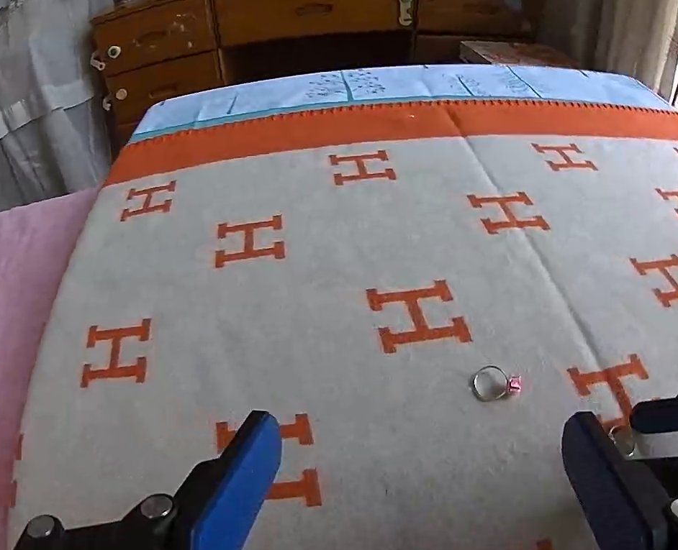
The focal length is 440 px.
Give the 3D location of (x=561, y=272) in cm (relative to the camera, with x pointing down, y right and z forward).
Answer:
(-0.3, 13.2, 24.1)

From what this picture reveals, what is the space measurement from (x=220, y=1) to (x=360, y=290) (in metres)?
1.00

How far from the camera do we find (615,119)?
0.39 metres

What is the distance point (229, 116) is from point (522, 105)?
0.30m

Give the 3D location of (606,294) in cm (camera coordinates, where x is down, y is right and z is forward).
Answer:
(1.0, 15.6, 22.6)

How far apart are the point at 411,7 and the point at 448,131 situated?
79.1 centimetres

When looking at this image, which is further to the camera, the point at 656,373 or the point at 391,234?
the point at 391,234

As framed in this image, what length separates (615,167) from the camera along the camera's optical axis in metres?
0.32

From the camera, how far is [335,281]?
0.25 metres

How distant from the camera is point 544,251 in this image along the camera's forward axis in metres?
0.26

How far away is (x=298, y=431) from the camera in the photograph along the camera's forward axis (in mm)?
191

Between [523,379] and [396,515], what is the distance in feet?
0.30

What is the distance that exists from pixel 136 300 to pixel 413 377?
0.575ft

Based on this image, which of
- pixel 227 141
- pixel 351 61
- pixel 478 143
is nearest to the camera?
pixel 478 143

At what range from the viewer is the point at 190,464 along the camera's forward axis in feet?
0.60

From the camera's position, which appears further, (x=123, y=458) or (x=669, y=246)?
(x=669, y=246)

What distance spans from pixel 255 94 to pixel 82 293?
30.2 centimetres

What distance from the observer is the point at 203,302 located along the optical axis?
25.1 centimetres

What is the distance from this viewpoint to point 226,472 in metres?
0.09

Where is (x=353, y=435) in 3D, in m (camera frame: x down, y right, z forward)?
(0.071, 0.005, 0.187)

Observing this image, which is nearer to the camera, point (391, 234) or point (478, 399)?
point (478, 399)

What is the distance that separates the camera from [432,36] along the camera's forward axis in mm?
994

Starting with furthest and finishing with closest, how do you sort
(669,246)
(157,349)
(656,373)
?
(669,246) > (157,349) > (656,373)
